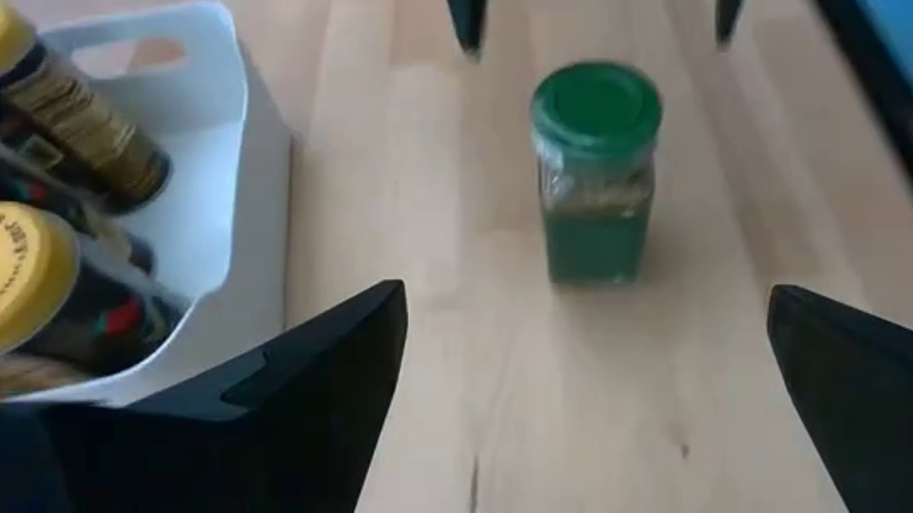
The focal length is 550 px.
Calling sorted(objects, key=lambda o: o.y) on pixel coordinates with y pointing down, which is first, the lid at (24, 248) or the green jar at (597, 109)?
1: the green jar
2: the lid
1
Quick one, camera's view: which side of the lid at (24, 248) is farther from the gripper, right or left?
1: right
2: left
2
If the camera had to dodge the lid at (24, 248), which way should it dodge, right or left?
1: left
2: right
2
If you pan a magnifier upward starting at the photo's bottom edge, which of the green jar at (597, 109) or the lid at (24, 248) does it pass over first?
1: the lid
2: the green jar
1
